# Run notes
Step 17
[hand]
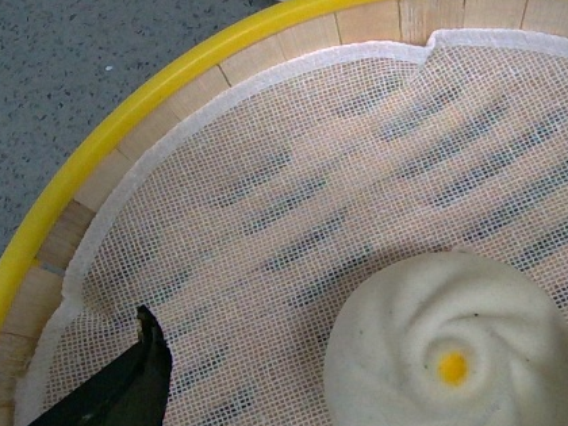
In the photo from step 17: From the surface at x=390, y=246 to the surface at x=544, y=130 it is 57 millimetres.
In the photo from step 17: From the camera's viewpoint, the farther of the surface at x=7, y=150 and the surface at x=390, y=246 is the surface at x=7, y=150.
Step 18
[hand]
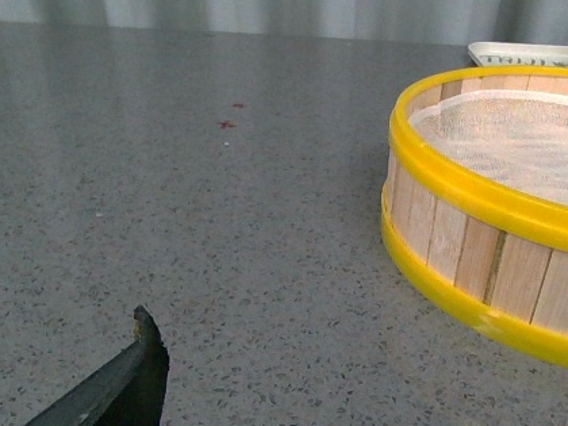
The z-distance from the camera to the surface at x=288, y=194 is 337 millimetres.
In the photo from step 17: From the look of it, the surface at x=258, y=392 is 144 millimetres from the camera.
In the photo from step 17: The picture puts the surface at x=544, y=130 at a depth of 152 millimetres.
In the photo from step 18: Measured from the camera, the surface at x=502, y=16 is 710 millimetres away.
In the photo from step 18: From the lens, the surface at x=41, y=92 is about 509 millimetres away.
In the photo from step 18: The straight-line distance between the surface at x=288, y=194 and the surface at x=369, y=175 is 61 millimetres.
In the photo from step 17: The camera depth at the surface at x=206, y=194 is 165 millimetres.
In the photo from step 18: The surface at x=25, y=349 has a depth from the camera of 221 millimetres.
